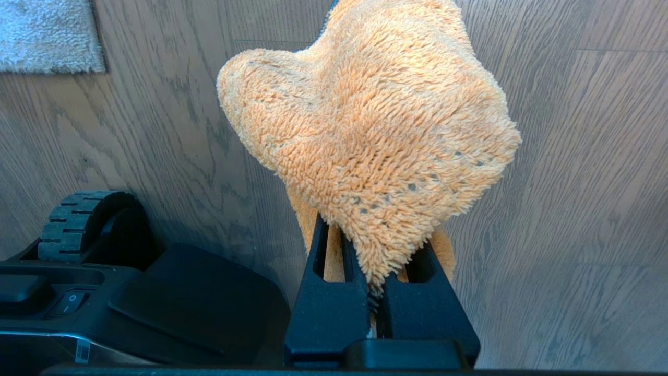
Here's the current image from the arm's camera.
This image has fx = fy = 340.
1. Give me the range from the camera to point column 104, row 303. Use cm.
about 31.1 cm
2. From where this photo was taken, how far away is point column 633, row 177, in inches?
about 12.7 in
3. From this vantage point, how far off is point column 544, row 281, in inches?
about 15.5 in
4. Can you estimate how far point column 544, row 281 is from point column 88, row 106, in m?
about 0.580 m
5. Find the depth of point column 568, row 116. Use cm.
about 30.4 cm
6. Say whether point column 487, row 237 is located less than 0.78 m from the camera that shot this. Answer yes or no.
yes
